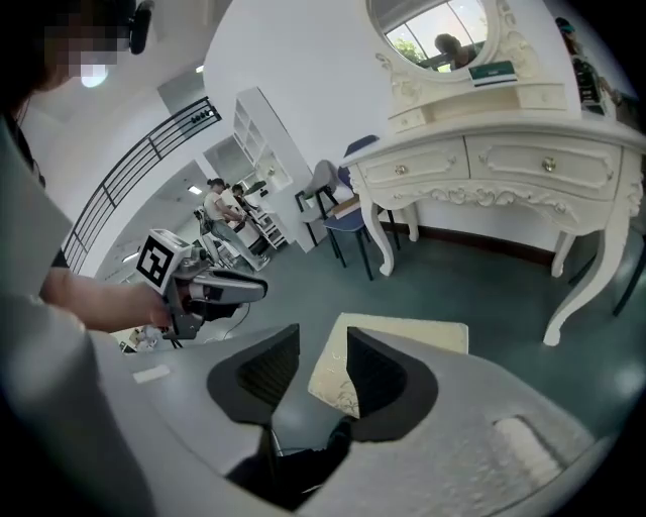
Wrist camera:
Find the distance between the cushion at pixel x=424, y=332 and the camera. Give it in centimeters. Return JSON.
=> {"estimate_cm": 28.5}
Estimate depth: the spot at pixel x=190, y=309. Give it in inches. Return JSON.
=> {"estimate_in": 7.0}
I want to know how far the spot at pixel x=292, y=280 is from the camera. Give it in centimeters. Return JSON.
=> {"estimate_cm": 152.5}
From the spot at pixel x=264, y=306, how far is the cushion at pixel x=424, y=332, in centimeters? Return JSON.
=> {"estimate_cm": 144.2}
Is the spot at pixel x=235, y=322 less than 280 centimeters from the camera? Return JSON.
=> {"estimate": true}
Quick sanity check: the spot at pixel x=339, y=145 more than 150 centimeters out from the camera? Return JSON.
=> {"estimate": false}
